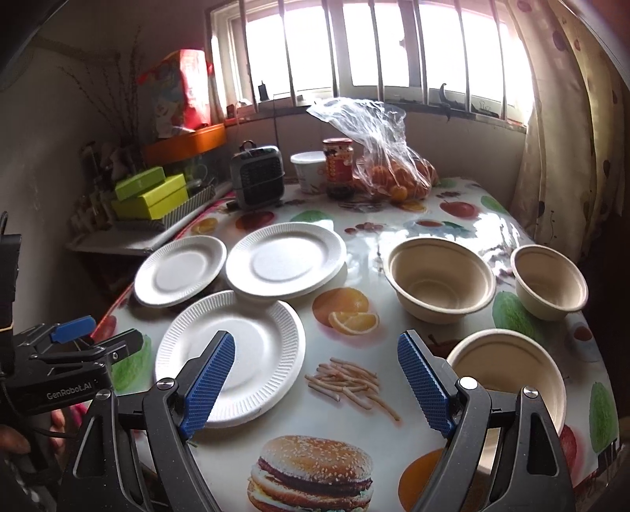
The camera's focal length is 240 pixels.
Looking at the picture, what's the actual width of the jar @ 338,150? -> 5.5 cm
what depth is the jar @ 338,150 at -> 45.9 cm
Depth to the tan bowl @ 440,281, please. -> 27.8 cm
